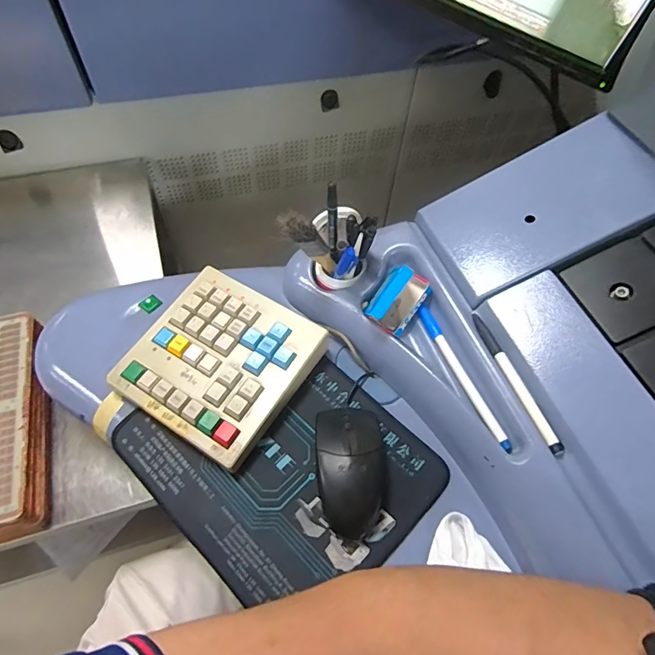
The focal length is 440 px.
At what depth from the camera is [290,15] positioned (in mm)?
643

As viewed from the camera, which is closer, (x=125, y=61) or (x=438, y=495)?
(x=438, y=495)

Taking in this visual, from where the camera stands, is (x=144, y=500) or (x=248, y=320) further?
(x=144, y=500)

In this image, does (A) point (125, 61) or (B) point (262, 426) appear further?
(A) point (125, 61)

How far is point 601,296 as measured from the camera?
1.243 feet

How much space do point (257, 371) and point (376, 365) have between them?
124mm

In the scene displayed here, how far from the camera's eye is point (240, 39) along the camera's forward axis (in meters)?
0.66

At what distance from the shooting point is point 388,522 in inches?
14.69

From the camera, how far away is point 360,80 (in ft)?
2.56

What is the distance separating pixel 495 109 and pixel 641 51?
59.0 cm

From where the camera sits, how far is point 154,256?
67.0cm

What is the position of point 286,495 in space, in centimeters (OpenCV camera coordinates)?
(-3.6, 14.7, 38.2)

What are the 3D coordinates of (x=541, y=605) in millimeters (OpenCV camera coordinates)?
(117, 152, 242)

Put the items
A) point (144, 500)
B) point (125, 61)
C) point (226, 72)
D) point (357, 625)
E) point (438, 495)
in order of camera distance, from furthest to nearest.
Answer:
point (226, 72), point (125, 61), point (144, 500), point (438, 495), point (357, 625)

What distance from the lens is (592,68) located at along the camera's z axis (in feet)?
1.53

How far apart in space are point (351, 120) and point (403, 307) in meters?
0.56

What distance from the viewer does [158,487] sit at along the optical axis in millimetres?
391

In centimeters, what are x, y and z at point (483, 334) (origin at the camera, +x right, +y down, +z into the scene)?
(13.9, 0.6, 39.8)

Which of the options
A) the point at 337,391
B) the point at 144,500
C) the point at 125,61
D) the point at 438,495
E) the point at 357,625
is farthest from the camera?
the point at 125,61

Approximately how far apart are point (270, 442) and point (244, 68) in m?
0.60

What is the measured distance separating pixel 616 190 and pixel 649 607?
0.33 m

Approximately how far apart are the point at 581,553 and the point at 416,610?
170mm

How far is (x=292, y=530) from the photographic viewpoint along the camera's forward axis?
368mm
